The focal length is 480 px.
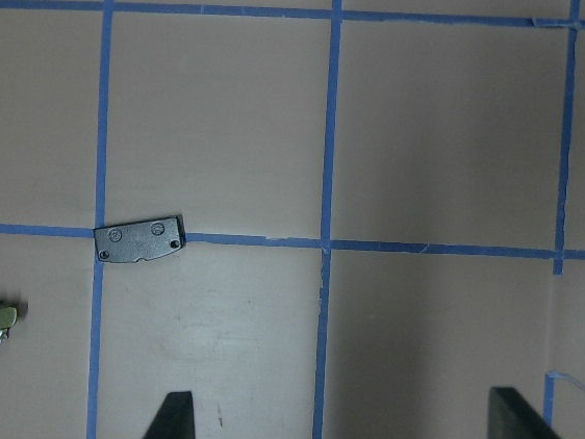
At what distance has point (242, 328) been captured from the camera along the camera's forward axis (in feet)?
1.675

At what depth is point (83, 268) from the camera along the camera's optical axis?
51.6 centimetres

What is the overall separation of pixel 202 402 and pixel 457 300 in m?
0.290

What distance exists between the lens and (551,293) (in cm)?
49.8

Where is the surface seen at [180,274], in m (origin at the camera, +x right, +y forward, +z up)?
(-0.118, 0.512, -0.058)

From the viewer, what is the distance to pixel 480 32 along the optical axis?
0.499 meters

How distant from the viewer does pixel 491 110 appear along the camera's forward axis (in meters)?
0.499

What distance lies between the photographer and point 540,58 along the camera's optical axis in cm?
49.7

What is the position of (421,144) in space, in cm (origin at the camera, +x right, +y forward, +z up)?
(13.4, 50.2, 7.9)

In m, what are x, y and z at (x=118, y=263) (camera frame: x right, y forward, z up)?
(-0.184, 0.513, -0.047)

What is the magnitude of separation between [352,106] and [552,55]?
0.213 m

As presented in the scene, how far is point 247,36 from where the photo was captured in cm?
50.8

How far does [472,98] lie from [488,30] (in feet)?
0.235

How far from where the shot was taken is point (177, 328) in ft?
1.683

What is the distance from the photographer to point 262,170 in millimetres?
508

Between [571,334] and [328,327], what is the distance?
25.5 cm

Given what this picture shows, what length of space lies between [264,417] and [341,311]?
140mm

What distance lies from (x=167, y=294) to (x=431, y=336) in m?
0.282
